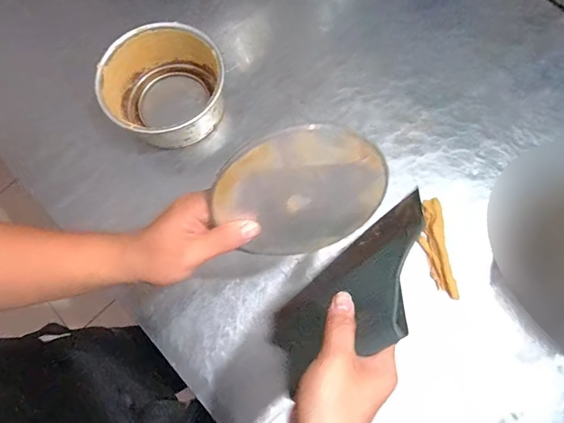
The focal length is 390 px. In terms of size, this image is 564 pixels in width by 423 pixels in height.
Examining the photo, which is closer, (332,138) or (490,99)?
(332,138)

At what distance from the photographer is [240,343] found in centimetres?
47.9

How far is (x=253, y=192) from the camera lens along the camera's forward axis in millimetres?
284

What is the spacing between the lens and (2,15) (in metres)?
0.662

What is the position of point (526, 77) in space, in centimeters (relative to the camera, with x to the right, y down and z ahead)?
(35.1, -19.2, 56.0)

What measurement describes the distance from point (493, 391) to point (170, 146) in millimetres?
505

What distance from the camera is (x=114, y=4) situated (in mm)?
677

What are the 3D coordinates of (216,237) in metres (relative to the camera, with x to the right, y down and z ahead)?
(-0.049, 0.019, 0.292)

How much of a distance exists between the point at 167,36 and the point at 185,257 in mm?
381

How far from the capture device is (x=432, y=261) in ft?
1.592

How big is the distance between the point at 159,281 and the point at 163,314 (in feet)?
0.666

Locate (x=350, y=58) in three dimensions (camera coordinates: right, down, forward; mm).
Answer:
(101, -225, 575)

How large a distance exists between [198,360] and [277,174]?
30.3cm

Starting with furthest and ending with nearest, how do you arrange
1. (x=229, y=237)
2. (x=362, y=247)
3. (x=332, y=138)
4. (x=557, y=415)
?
(x=557, y=415) → (x=362, y=247) → (x=229, y=237) → (x=332, y=138)

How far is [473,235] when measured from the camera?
0.499m

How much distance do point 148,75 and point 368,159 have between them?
16.81 inches

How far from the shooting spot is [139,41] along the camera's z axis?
0.533m

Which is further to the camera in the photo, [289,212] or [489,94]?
[489,94]

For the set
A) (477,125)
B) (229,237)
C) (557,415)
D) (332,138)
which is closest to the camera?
(332,138)

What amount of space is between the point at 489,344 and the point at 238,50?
525 millimetres

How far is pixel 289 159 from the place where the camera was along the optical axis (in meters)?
0.268

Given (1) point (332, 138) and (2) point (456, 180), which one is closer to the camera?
(1) point (332, 138)

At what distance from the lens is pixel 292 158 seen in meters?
0.268
